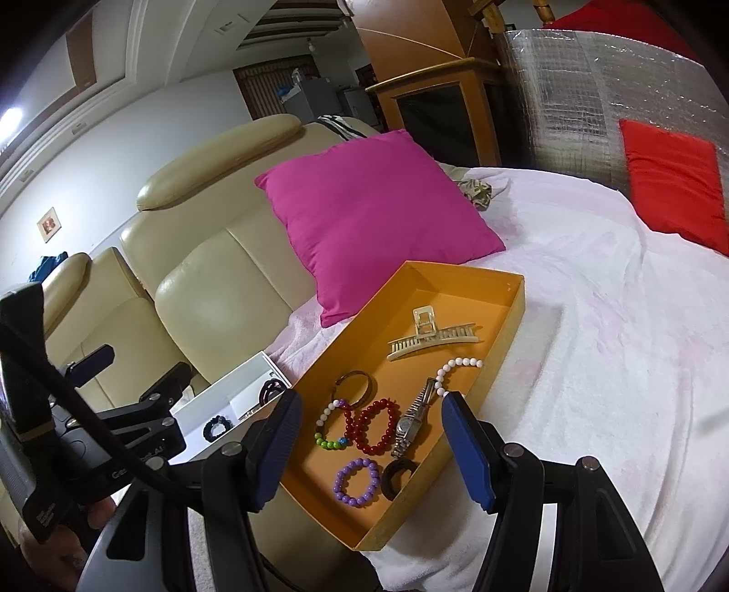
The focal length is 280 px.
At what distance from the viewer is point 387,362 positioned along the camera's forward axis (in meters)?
0.38

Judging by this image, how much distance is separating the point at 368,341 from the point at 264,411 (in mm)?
183

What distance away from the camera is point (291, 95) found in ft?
9.85

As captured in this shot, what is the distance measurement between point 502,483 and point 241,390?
0.46 meters

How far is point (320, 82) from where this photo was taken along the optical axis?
294.4 cm

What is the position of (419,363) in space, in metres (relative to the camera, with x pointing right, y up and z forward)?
(0.065, -0.054, 0.358)

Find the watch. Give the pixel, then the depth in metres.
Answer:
(410,421), 0.293 metres

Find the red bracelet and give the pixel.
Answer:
(375, 428)

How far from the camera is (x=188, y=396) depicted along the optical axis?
0.51 metres

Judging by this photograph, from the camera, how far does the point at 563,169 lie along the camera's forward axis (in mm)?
726

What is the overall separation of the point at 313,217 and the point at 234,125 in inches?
155.52

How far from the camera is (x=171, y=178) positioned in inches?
18.43

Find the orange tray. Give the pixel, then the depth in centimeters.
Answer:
(510, 314), 29.0 centimeters

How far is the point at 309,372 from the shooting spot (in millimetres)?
349

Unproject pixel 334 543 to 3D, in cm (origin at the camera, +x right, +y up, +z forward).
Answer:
(-4.6, -29.4, 28.2)

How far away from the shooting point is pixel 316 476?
0.29 metres

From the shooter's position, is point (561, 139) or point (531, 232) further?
point (561, 139)

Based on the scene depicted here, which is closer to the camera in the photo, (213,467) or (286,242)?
(213,467)

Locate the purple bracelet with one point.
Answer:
(356,483)

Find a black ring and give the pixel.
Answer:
(397, 474)

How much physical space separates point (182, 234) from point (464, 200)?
62.1cm

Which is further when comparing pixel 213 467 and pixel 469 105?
pixel 469 105
